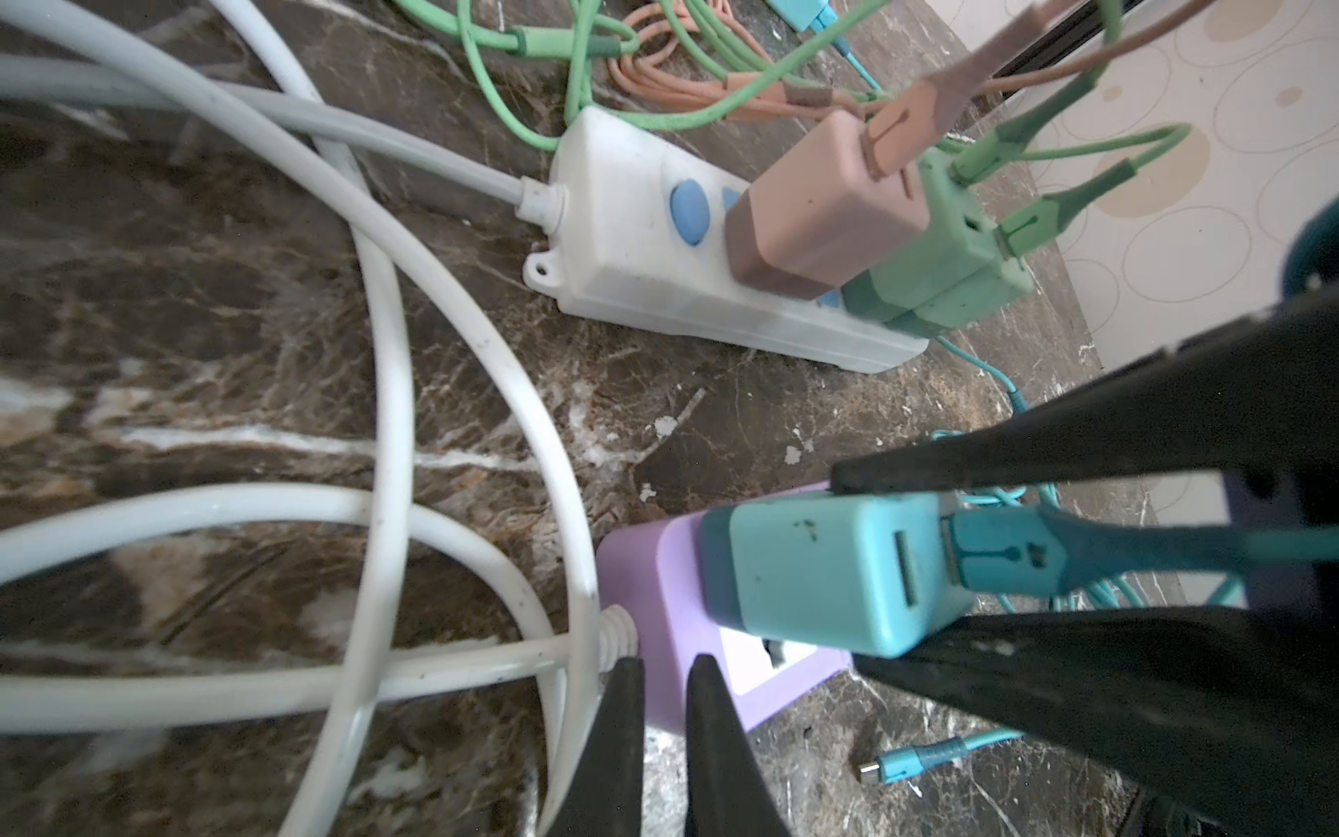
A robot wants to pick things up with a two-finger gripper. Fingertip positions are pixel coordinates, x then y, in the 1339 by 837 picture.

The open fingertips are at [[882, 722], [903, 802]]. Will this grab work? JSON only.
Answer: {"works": true}

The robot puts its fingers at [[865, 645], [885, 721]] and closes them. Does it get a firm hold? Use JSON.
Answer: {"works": false, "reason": "misses"}

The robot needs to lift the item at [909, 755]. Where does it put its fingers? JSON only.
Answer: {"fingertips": [[895, 700], [916, 806]]}

